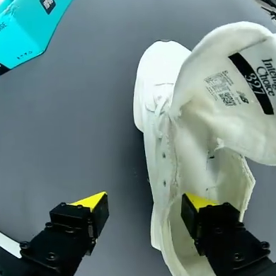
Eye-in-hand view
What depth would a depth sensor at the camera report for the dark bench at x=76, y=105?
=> 214 mm
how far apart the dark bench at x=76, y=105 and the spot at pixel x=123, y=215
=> 174 mm
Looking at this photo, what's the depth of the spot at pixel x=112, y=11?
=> 252 mm
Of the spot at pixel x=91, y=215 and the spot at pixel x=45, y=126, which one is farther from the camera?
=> The spot at pixel x=45, y=126
